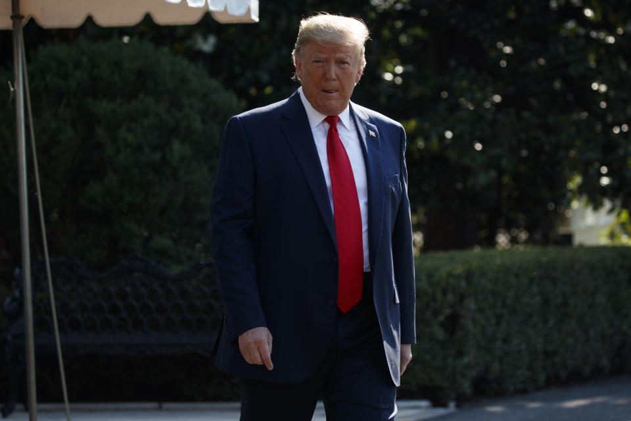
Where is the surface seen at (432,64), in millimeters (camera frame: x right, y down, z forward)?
(1375, -1706, 20312)

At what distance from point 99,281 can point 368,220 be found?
7061 mm

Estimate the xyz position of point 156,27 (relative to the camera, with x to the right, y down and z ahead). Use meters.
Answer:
(-1.70, -1.94, 18.45)

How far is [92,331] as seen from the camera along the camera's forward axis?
12562mm

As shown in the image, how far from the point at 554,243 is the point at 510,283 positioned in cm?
1320

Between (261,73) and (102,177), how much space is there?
4.32m

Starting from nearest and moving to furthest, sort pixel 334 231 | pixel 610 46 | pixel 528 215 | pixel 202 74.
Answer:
pixel 334 231, pixel 202 74, pixel 610 46, pixel 528 215

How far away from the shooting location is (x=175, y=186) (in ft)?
44.7

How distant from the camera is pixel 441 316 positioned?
12.9m

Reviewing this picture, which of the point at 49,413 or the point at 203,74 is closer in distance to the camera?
the point at 49,413

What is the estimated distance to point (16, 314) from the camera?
40.0ft

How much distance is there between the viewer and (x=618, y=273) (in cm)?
1680

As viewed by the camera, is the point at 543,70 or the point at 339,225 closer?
the point at 339,225

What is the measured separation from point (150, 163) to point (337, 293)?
25.5 feet

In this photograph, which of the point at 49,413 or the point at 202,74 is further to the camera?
the point at 202,74

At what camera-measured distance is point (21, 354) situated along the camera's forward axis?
12.1 m

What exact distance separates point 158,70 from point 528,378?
13.6 feet

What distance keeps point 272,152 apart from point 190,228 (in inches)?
319

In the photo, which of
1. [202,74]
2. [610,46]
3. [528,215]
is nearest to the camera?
[202,74]

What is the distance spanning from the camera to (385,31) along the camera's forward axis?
67.4 ft

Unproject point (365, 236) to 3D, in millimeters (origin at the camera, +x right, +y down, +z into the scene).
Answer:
(172, 90, 5992)

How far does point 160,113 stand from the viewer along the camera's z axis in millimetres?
13664

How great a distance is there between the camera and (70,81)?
13.5 meters
